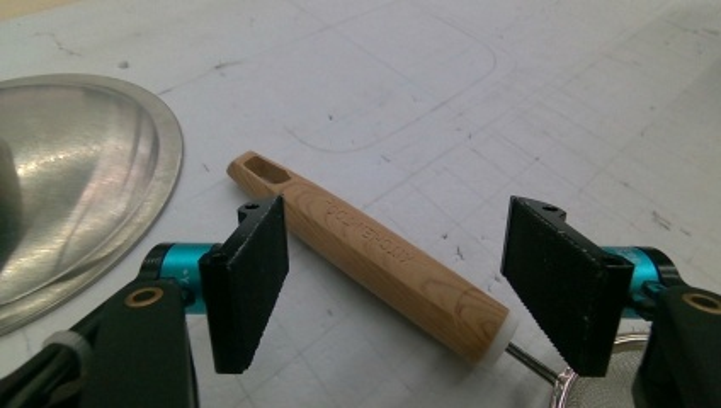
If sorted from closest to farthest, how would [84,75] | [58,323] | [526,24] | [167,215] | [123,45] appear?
[58,323] < [167,215] < [84,75] < [123,45] < [526,24]

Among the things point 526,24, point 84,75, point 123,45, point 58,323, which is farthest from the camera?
point 526,24

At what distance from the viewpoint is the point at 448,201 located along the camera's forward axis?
0.160m

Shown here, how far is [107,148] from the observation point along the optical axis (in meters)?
0.165

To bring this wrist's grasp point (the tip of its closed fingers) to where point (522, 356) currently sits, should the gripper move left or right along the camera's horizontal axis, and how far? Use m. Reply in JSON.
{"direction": "right", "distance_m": 0.044}

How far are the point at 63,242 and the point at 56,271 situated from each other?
0.47 inches

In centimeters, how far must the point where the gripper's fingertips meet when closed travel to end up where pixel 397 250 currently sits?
1.2

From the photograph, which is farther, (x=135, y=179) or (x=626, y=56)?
(x=626, y=56)

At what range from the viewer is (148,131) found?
0.568 feet

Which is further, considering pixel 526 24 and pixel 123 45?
pixel 526 24

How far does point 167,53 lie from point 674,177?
0.913 ft

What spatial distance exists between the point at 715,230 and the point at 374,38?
202 mm

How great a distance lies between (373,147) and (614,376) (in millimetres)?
125

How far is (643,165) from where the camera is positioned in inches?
7.04

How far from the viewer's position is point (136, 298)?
2.50 inches

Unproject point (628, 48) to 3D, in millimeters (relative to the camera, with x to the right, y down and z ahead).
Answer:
(178, -104, 244)

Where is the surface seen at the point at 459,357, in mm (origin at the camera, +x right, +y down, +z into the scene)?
(33, 51, 121)

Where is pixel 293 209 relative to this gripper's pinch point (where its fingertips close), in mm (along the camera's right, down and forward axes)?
(-34, -5, 23)

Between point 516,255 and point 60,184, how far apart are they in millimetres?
175

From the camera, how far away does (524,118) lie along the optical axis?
0.196 metres

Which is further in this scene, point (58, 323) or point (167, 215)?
point (167, 215)

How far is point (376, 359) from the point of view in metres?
0.120

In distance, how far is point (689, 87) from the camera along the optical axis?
219 millimetres

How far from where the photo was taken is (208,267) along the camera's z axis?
0.221 ft

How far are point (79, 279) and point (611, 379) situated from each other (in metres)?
0.171

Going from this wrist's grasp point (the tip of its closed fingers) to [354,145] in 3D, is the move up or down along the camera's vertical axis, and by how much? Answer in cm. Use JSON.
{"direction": "up", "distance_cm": 3.6}

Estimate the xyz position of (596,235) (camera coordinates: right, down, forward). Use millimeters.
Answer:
(98, 13, 153)
